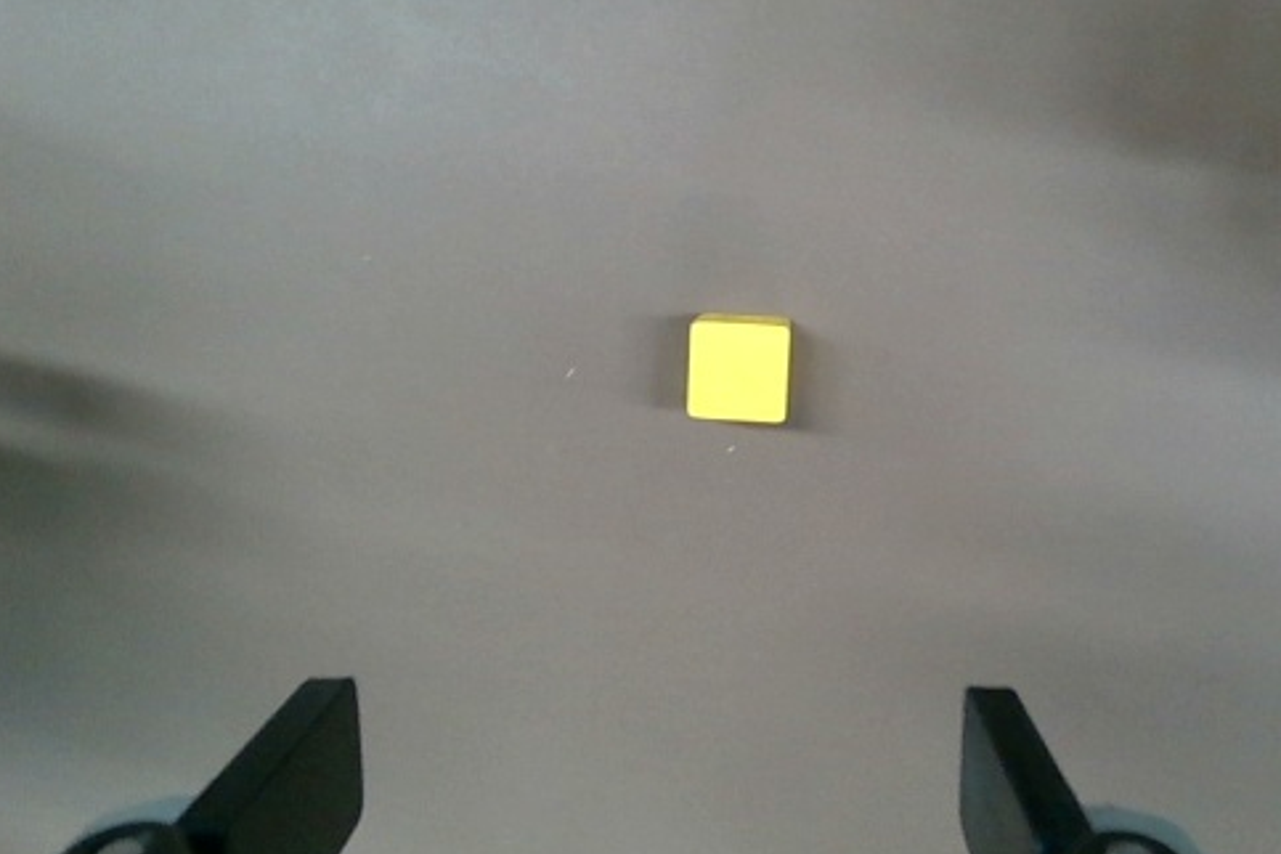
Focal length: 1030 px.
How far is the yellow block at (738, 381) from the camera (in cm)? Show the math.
True size ≈ 5.4 cm
Edges: (736, 424), (742, 318)
Apparent size = √((742 − 736)² + (424 − 318)²) = 106 px
Distance from the camera = focal length × true size ÷ apparent size = 1030 × 5.4 ÷ 106 = 52.5 cm
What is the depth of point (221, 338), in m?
0.584
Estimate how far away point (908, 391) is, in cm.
56.4
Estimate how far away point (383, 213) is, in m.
0.570
